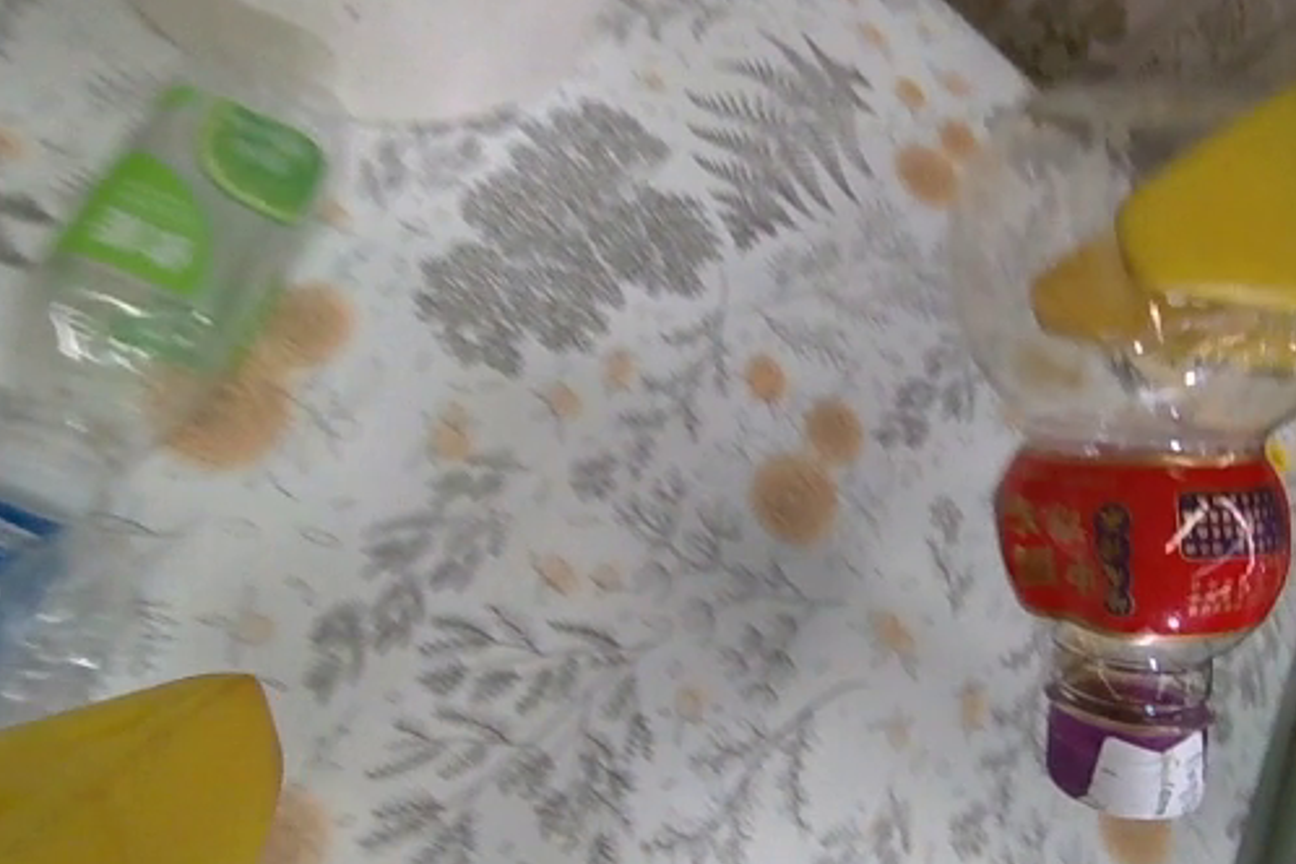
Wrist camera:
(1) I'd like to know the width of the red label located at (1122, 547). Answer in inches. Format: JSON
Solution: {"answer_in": 1.3}
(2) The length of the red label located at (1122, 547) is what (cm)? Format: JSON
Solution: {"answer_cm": 5.4}
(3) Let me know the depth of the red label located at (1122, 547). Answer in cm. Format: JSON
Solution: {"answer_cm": 19.0}
